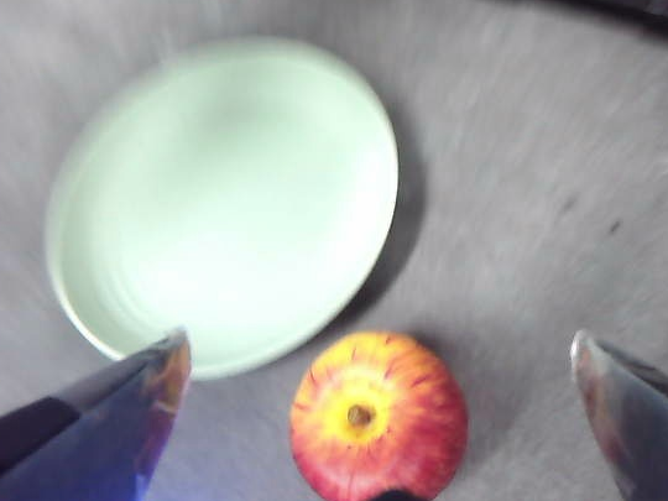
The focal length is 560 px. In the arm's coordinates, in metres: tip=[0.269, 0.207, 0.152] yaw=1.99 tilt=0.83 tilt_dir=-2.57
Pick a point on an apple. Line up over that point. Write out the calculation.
Apple: at (377, 408)
Going straight down, the gripper lands at: (416, 400)
Error right in the image ≈ -0.014 m
Error up in the image ≈ -0.002 m
Image right, in the arm's axes = (cos(yaw), sin(yaw)) = (cos(1.99), sin(1.99)) = (-0.407, 0.913)
Image up, in the arm's axes = (-sin(yaw), cos(yaw)) = (-0.913, -0.407)
Move = error right × image right + error up × image up = -0.014 × (-0.407, 0.913) + (-0.002) × (-0.913, -0.407) = (0.008, -0.012) m
Goal = tip + move = (0.269, 0.207) + (0.008, -0.012) = (0.277, 0.195) m
Length of the move = √(0.008² + (-0.012)²) = 0.014 m
Lined up to begin with (within 0.02 m)? 0.014 < 0.02, so yes
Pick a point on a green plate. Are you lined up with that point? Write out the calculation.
Green plate: at (220, 209)
Going straight down, the gripper lands at: (416, 400)
Error right in the image ≈ -0.119 m
Error up in the image ≈ 0.120 m
Image right, in the arm's axes = (cos(yaw), sin(yaw)) = (cos(1.99), sin(1.99)) = (-0.407, 0.913)
Image up, in the arm's axes = (-sin(yaw), cos(yaw)) = (-0.913, -0.407)
Move = error right × image right + error up × image up = -0.119 × (-0.407, 0.913) + 0.120 × (-0.913, -0.407) = (-0.061, -0.157) m
Goal = tip + move = (0.269, 0.207) + (-0.061, -0.157) = (0.208, 0.050) m
Length of the move = √((-0.061)² + (-0.157)²) = 0.168 m
Lined up (within 0.02 m)? 0.168 ≥ 0.02, so no
